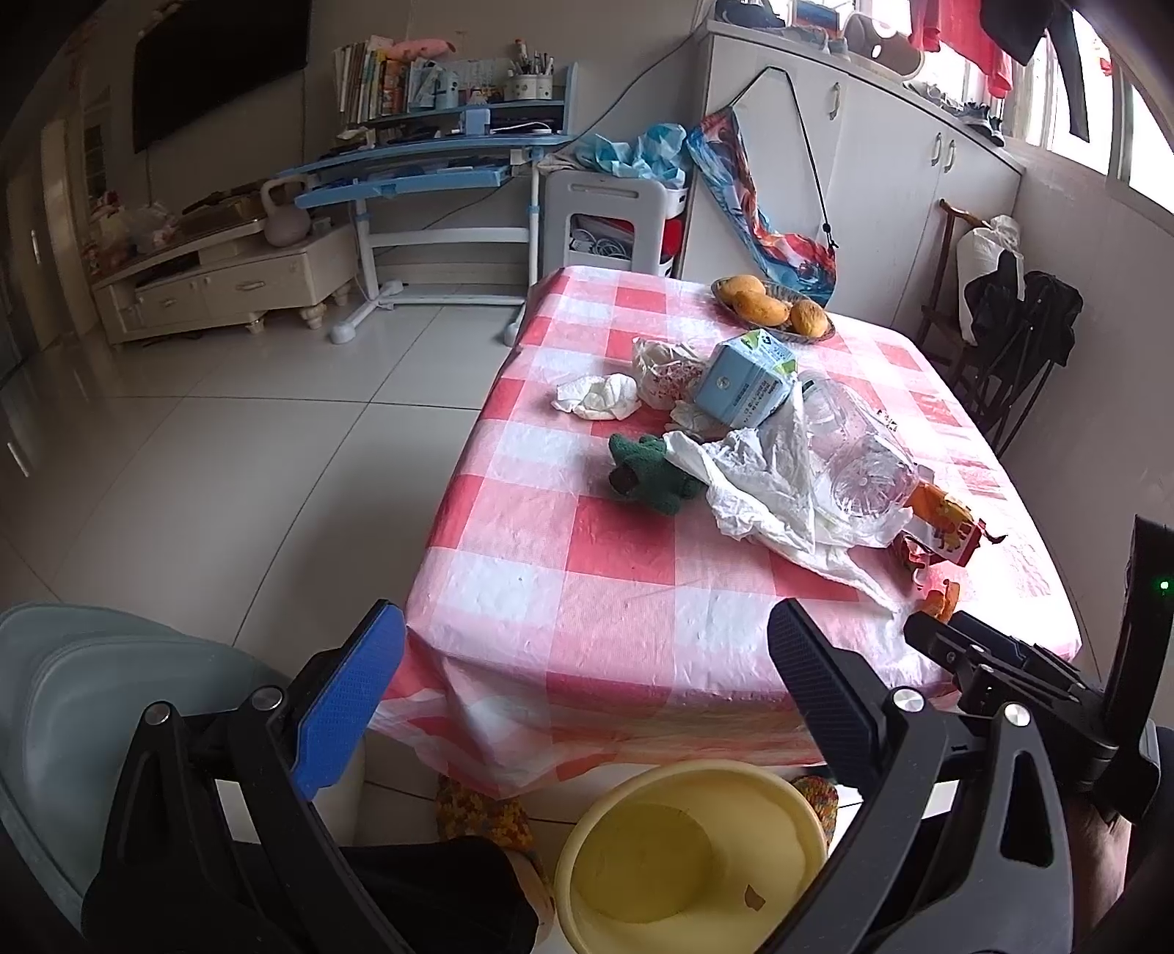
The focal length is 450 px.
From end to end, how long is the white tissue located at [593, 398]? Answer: 5.6 cm
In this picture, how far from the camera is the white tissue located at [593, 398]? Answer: 30.9 cm
